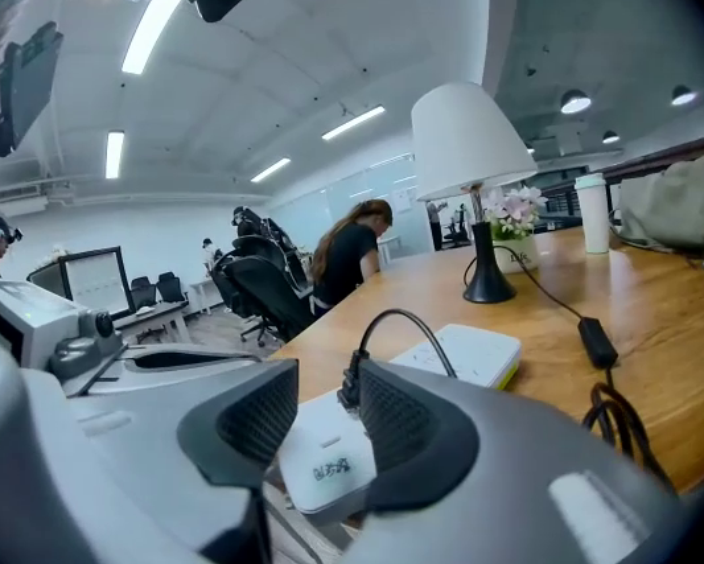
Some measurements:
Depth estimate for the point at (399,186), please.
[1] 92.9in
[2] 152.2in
[2]

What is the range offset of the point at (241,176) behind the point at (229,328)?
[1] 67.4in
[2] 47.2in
[1]

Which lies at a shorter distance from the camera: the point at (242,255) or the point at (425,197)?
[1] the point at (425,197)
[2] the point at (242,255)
[1]

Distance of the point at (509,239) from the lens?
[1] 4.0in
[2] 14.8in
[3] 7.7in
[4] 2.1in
[2]

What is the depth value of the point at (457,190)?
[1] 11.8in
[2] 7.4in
[1]

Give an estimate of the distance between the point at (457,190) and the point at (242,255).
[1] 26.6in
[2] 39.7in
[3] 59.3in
[1]

